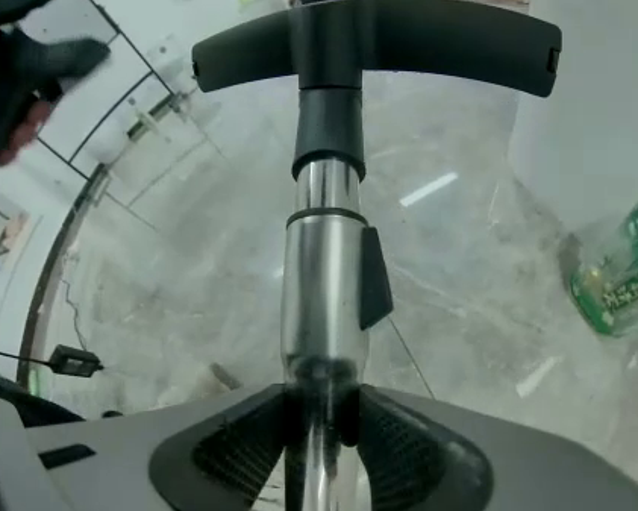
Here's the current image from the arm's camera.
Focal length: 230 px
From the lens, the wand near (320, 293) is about 9.6 centimetres away.
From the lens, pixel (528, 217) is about 26.1 centimetres away.
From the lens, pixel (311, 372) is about 9.1 centimetres away.
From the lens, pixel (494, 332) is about 21.5 centimetres away.
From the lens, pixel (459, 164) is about 34.6 centimetres away.
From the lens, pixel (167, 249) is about 54.6 centimetres away.
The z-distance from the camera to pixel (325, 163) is 11.2 centimetres.
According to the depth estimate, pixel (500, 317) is 21.9 centimetres from the camera.
